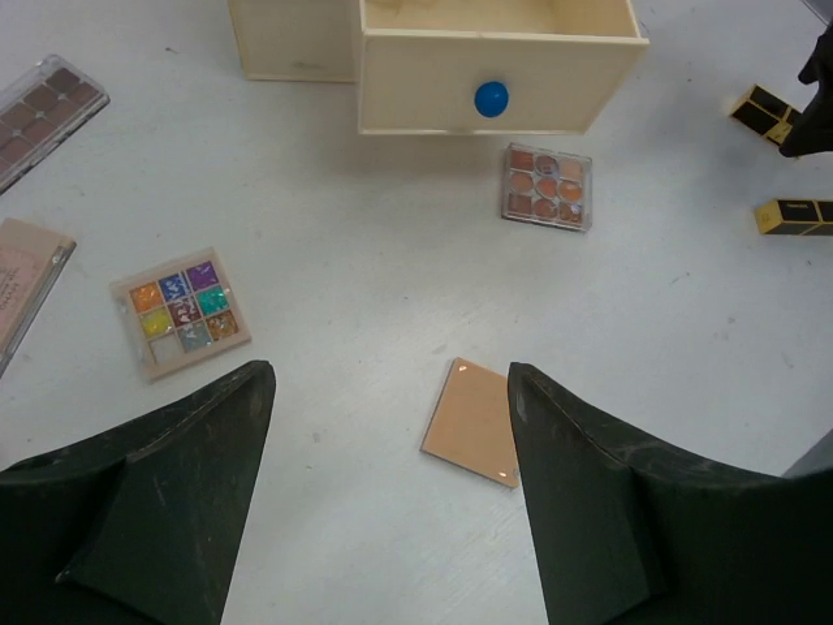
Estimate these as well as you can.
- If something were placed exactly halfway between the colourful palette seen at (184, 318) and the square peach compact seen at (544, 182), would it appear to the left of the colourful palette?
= no
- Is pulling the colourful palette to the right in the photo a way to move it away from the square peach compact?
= no
